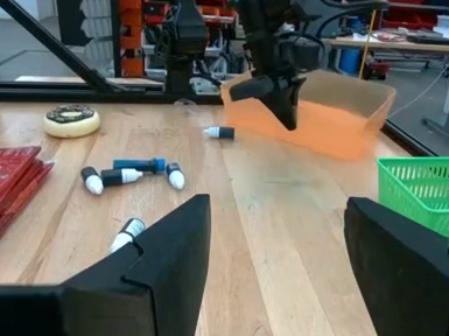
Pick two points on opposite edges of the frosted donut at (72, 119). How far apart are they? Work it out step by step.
Physical span: about 8.1 cm
Edges: (43, 121), (99, 121)
Apparent span = 99 - 43 = 56 px
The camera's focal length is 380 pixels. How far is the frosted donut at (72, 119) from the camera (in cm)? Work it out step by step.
Distance from the camera = focal length * physical span / apparent span = 380 * 8.1 / 56 = 55.0 cm
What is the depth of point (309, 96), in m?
0.754
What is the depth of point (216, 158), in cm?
54.4
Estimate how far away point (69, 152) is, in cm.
52.9
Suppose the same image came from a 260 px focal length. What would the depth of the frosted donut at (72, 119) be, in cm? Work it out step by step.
Distance from the camera = focal length * physical span / apparent span = 260 * 8.1 / 56 = 37.6 cm
